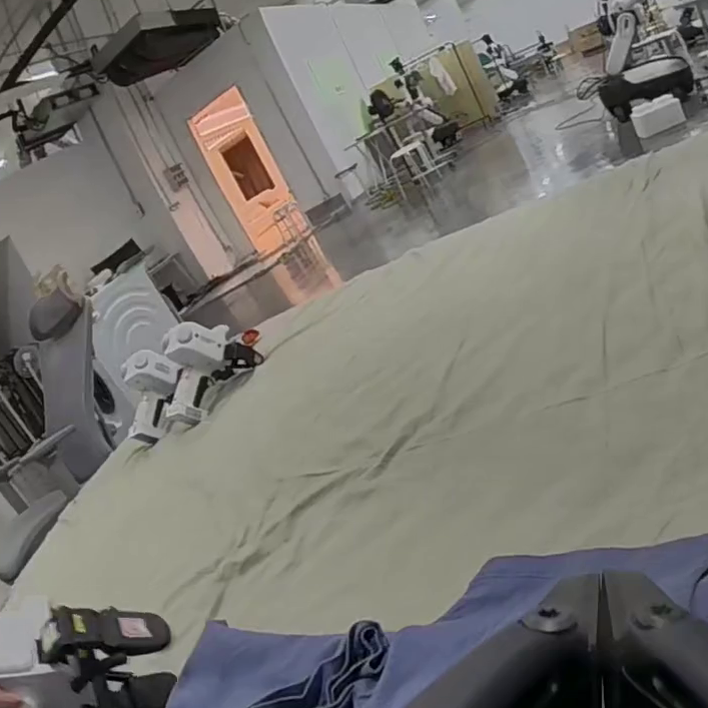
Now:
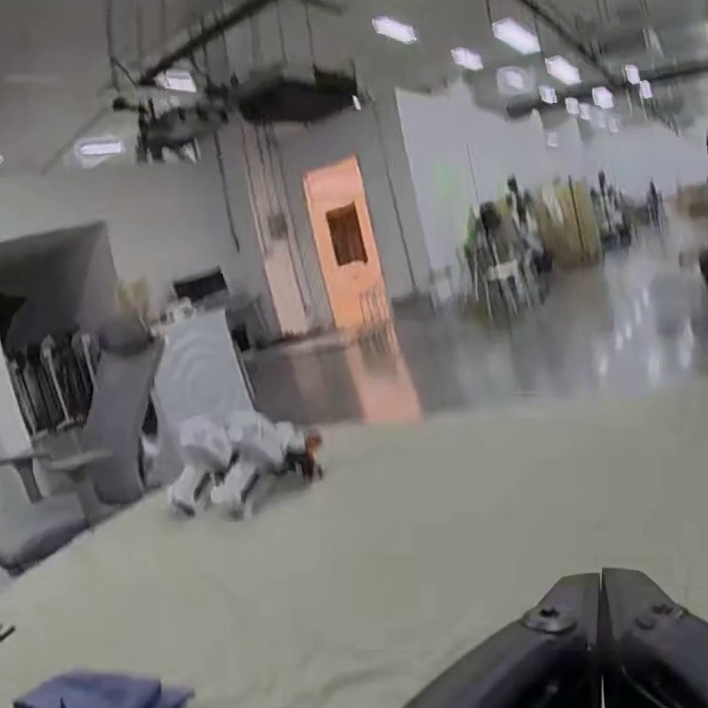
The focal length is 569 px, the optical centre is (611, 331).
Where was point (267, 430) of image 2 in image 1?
[203, 334]
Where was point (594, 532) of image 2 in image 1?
[513, 309]
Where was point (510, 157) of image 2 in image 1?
[389, 41]
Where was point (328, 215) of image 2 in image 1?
[223, 150]
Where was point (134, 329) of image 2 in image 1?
[60, 306]
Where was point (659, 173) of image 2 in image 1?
[546, 24]
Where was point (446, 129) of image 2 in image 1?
[318, 31]
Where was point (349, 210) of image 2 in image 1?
[242, 139]
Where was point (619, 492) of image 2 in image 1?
[533, 273]
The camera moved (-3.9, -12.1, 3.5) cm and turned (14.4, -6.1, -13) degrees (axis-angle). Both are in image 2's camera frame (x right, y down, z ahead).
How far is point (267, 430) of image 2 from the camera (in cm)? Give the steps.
Match in image 1: (203, 334)
Lens distortion: too large to triangulate
Depth ≈ 101.6 cm
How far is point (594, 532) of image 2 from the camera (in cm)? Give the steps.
Match in image 1: (513, 309)
Lens distortion: too large to triangulate
Depth ≈ 70.7 cm
